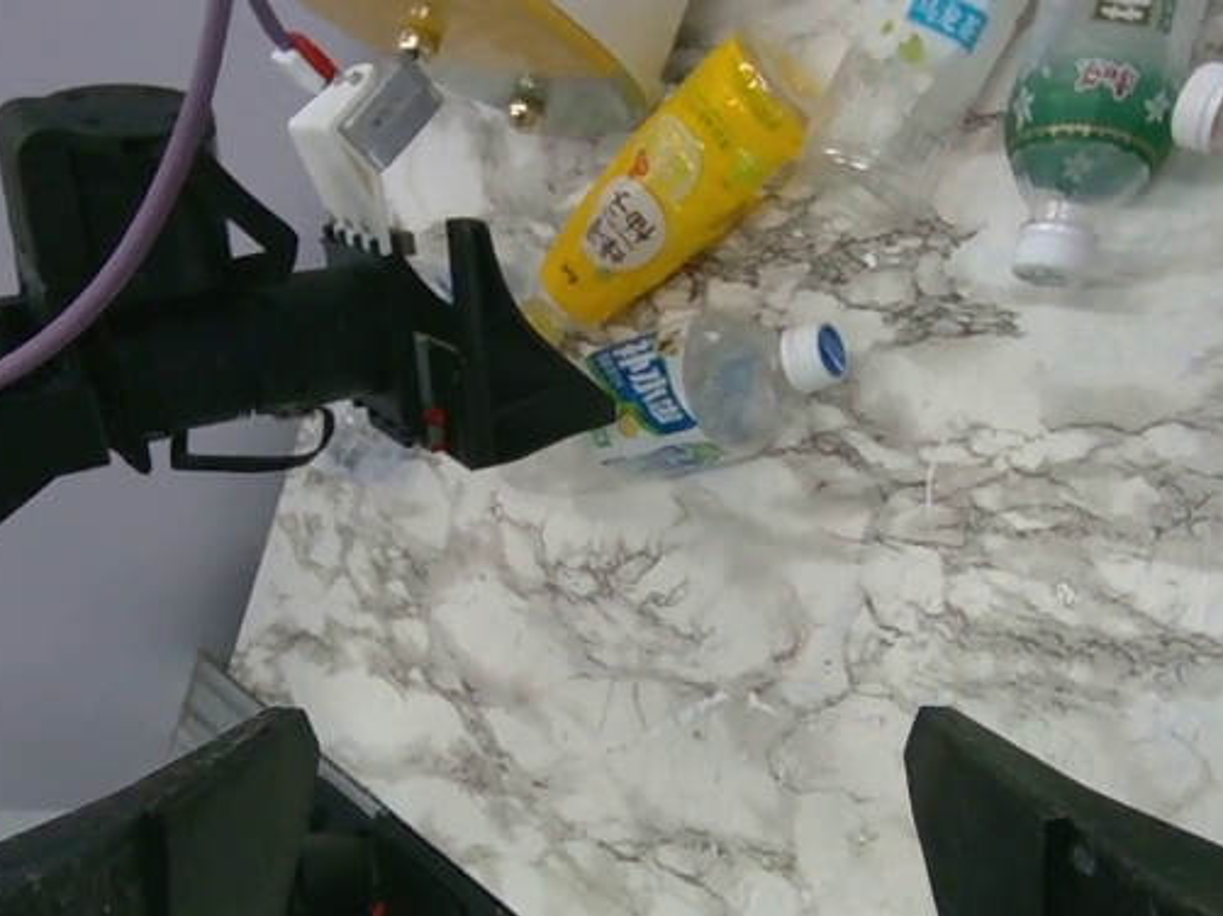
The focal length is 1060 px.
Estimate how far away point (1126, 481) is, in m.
0.423
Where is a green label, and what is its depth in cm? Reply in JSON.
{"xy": [1095, 98], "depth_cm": 38.8}
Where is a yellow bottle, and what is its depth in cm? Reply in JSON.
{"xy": [712, 144], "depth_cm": 50.8}
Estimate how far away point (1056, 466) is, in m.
0.442
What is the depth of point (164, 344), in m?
0.390
